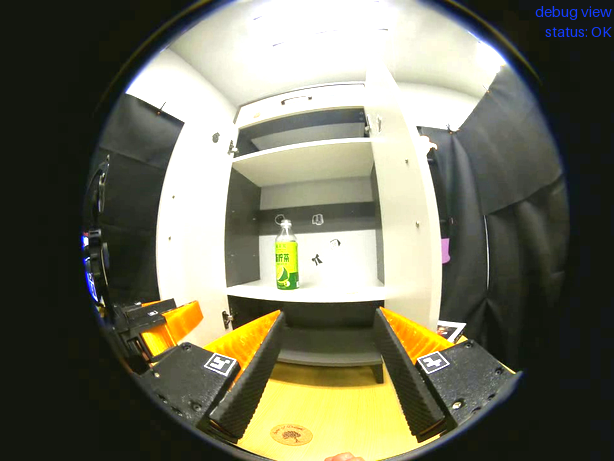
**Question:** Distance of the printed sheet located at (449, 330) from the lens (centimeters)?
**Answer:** Roughly 38.4 centimetres.

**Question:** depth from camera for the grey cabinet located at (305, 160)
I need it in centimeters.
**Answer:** Somewhere near 61.5 centimetres.

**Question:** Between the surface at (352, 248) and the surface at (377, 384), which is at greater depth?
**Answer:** The surface at (352, 248).

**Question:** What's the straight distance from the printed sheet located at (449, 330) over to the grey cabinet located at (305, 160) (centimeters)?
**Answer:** It comes to 78.6 centimetres.

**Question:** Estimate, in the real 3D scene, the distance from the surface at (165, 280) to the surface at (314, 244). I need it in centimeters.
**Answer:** roughly 58.7 centimetres

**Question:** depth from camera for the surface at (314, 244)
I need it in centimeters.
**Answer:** 79.1 centimetres or so.

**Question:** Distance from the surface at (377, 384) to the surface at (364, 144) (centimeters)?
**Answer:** 79.3 centimetres or so.

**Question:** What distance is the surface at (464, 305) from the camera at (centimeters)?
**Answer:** Depth: 72.2 centimetres.

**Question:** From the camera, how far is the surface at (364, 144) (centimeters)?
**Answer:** Looks like 49.0 centimetres.

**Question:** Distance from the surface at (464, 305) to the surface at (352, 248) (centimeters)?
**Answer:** Around 80.5 centimetres, point to point.

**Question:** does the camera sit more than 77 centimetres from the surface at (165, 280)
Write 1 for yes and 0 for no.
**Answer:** 0

